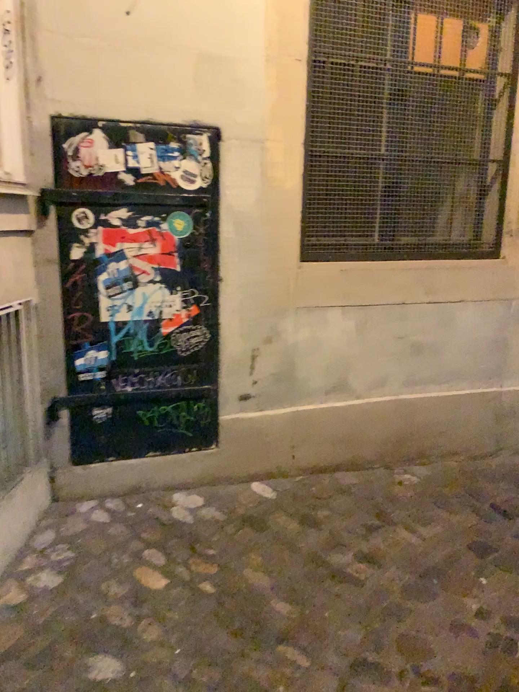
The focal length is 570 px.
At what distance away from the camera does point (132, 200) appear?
2.06 m

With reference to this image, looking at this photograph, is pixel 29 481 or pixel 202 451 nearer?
pixel 29 481

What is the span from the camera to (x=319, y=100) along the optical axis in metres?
2.29

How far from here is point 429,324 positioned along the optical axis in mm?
2617

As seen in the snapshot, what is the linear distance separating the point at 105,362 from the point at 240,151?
945 millimetres

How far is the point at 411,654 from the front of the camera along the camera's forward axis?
1.56 m

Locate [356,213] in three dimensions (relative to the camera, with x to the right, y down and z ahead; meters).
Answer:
(0.43, -0.55, 2.52)

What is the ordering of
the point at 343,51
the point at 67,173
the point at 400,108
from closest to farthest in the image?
1. the point at 67,173
2. the point at 343,51
3. the point at 400,108

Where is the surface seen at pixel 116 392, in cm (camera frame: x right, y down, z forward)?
(-54, 21, 219)

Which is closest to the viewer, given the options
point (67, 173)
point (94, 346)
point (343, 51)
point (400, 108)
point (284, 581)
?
point (284, 581)

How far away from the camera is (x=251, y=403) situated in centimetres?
239

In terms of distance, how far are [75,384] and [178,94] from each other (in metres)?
1.12

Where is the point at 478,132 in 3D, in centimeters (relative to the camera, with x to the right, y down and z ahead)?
(104, -97, 269)

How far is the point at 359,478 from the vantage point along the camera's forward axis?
8.20ft

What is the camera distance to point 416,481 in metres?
2.53

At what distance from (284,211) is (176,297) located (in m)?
0.55

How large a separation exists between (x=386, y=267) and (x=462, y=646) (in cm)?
147

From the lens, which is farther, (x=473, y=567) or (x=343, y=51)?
(x=343, y=51)

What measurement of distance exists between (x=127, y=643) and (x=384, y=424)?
1.48 metres

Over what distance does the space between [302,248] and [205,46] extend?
85cm

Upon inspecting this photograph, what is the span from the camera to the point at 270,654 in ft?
5.06

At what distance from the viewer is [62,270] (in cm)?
205

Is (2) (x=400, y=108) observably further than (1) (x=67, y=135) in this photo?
Yes
